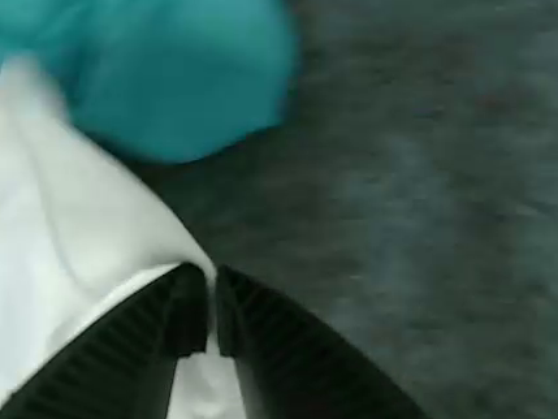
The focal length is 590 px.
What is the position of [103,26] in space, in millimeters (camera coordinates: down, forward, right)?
(-67, 209, -64)

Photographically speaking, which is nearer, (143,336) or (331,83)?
(143,336)

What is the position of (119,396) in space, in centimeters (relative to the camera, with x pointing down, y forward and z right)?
(2.8, 9.0, -2.4)

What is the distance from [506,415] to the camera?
0.873ft

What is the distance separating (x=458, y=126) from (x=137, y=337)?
0.635 ft

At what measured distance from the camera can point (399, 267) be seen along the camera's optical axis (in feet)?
0.854

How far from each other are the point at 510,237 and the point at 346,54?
0.106 m

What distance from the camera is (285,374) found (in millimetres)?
99

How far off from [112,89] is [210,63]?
0.126 feet

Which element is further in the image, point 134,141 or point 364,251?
point 364,251

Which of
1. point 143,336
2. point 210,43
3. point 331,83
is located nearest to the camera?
point 143,336

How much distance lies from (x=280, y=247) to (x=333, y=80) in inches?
3.01

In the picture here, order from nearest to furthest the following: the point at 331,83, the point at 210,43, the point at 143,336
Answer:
1. the point at 143,336
2. the point at 210,43
3. the point at 331,83

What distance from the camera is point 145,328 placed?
106mm

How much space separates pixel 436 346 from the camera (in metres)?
0.263

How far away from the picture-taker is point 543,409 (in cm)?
26.6

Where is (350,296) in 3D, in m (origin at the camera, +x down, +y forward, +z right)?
(0.038, 0.261, 0.031)

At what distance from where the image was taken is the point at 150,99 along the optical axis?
0.220m

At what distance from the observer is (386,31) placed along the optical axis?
252mm

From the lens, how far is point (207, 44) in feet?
0.725

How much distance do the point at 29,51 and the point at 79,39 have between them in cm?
1.8
